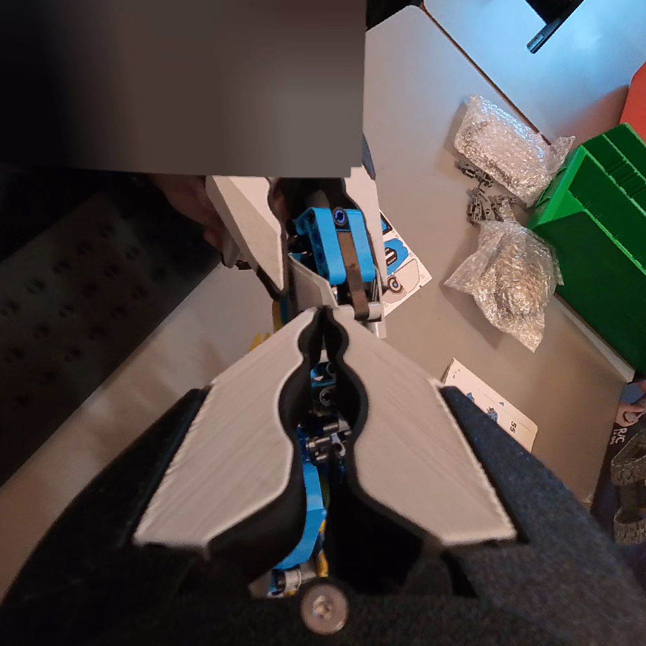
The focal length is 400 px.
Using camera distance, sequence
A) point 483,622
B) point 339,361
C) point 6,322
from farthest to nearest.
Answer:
1. point 6,322
2. point 339,361
3. point 483,622

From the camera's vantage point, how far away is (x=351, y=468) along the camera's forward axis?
0.240ft

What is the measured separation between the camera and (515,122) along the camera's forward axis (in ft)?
1.904

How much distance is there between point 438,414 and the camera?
0.086 m

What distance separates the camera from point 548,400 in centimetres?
46.5

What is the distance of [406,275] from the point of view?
0.448 metres

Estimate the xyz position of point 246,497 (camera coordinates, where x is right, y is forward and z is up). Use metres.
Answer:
(-0.013, 0.068, -0.031)

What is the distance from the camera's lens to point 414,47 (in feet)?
1.955

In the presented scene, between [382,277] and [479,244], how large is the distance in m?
0.351

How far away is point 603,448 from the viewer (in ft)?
1.547

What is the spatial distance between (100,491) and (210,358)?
0.888ft

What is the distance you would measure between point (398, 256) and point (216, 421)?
1.292ft

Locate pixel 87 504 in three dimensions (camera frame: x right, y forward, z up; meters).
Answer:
(-0.040, 0.067, -0.032)

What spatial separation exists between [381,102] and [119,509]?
1.852ft

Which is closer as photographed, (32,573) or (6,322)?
(32,573)

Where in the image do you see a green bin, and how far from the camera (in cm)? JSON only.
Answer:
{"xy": [642, 245], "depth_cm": 61.2}

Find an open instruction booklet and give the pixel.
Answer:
(492, 407)

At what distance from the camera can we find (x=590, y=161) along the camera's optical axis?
57.9 cm

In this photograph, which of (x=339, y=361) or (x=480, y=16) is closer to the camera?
(x=339, y=361)
